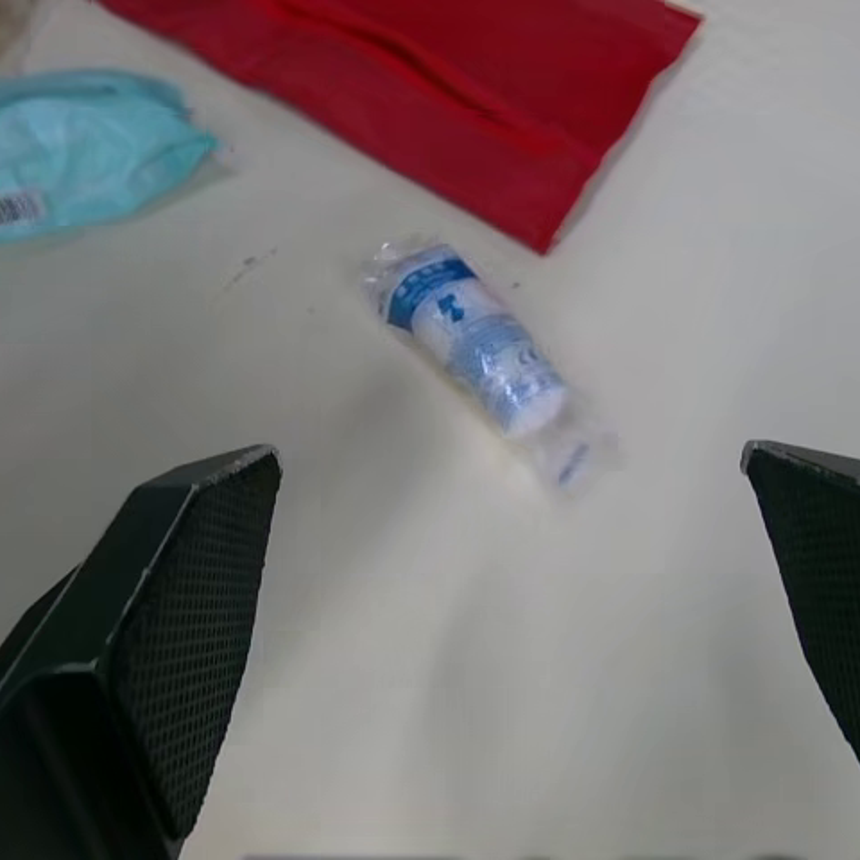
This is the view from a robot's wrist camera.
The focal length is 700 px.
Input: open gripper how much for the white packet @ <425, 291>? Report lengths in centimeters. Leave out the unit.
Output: 2.8
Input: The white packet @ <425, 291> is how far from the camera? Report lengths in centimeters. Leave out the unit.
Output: 23.4
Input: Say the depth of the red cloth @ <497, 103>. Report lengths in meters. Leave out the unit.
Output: 0.309
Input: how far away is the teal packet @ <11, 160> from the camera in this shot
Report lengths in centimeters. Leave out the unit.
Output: 22.6
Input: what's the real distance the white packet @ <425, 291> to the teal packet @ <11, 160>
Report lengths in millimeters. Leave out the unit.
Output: 143
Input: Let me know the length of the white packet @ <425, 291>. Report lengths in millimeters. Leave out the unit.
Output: 114
